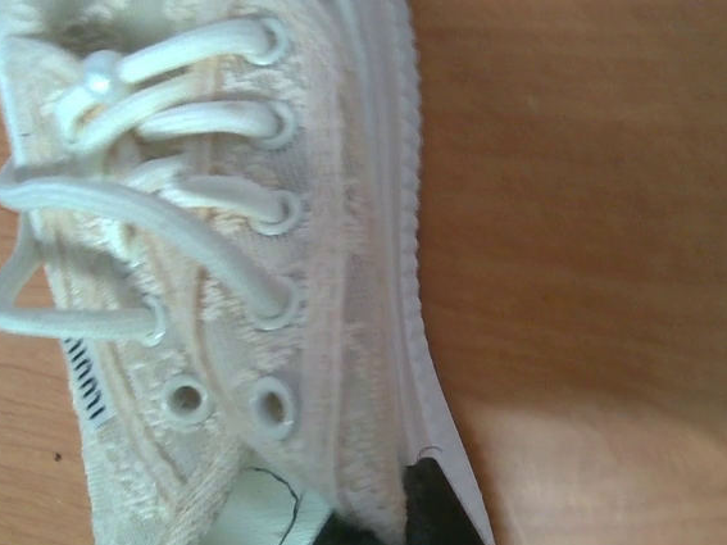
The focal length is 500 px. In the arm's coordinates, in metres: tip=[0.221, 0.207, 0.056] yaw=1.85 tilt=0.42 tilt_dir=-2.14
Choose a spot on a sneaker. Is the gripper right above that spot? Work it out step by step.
Sneaker: pixel (209, 173)
Spot straight below the gripper: (441, 415)
Error right in the picture: about -0.040 m
Error up in the picture: about 0.059 m
Picture right, in the arm's axes = (cos(yaw), sin(yaw)) = (cos(1.85), sin(1.85)) = (-0.276, 0.961)
Picture up, in the arm's axes = (-sin(yaw), cos(yaw)) = (-0.961, -0.276)
Move = error right * picture right + error up * picture up = -0.040 * (-0.276, 0.961) + 0.059 * (-0.961, -0.276) = (-0.046, -0.055) m
Goal = tip + move = (0.221, 0.207) + (-0.046, -0.055) = (0.175, 0.152) m
Distance to move = sqrt((-0.046)^2 + (-0.055)^2) = 0.072 m
Lined up (within 0.02 m)? 0.072 >= 0.02, so no
